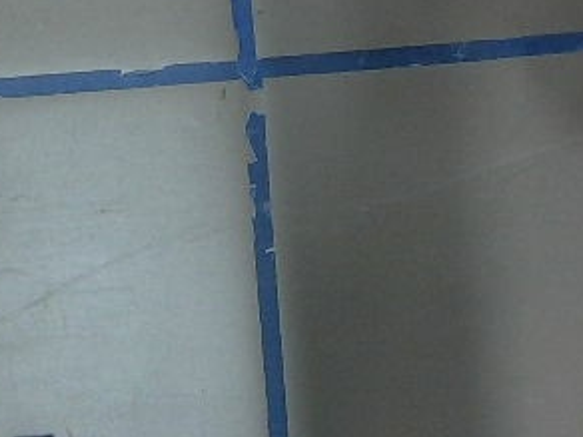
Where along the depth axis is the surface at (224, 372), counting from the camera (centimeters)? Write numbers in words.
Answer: forty-eight centimetres
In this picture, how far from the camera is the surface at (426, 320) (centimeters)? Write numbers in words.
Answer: forty-eight centimetres
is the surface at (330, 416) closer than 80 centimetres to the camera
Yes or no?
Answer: yes
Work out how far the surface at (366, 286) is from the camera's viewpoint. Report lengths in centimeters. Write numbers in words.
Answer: forty-seven centimetres
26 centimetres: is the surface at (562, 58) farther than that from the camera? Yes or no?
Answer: yes
